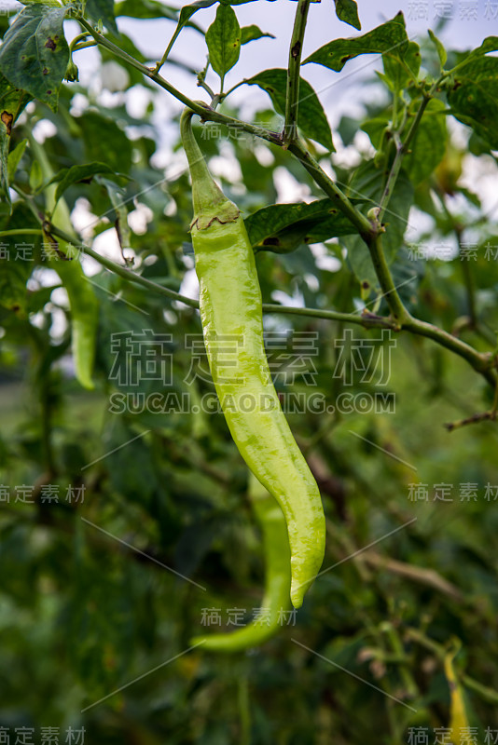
Need to know how long the pepper stem @ (203, 182) is before moving on. [centimeters] A rough figure will do. approx. 3 cm
How far does the camera sit from the pepper stem @ (203, 182) (centimeters)? A rough figure will do. approx. 29 cm
Tell me the distance from the viewpoint to the leaf with holes @ (296, 225). [centimeters] A rough figure will do. approx. 32 cm
